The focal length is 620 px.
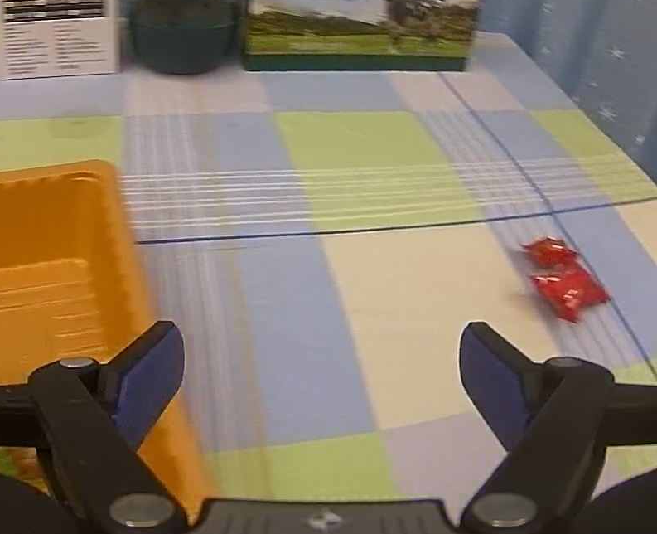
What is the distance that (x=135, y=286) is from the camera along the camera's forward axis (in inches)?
13.02

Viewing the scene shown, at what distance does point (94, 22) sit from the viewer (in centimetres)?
56.3

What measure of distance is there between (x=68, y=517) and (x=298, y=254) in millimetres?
400

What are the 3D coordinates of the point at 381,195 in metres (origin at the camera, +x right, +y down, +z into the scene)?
(0.045, -0.060, 0.521)

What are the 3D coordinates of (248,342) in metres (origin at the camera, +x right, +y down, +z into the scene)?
(-0.051, 0.049, 0.395)

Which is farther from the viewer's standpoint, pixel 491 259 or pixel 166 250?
pixel 491 259

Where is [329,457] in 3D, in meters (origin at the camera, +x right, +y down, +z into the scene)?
(0.001, 0.109, 0.345)

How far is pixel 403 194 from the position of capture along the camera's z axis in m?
0.53

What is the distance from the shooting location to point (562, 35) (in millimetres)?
871

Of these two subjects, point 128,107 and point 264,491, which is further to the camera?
point 128,107

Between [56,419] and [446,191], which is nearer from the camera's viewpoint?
[56,419]

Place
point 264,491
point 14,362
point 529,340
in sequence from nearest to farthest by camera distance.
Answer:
point 264,491 → point 14,362 → point 529,340

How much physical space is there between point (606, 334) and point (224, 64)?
479mm

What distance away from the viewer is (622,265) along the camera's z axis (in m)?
0.50

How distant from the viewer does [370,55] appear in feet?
2.20

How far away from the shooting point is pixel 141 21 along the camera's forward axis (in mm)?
581

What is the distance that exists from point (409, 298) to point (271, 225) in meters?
0.12

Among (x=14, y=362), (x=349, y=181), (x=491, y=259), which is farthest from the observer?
(x=349, y=181)

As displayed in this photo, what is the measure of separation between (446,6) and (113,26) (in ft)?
1.21

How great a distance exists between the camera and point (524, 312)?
0.45 m

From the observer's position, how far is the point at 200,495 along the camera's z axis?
0.25m

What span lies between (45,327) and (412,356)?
0.24m

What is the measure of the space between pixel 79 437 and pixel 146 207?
1.349 ft
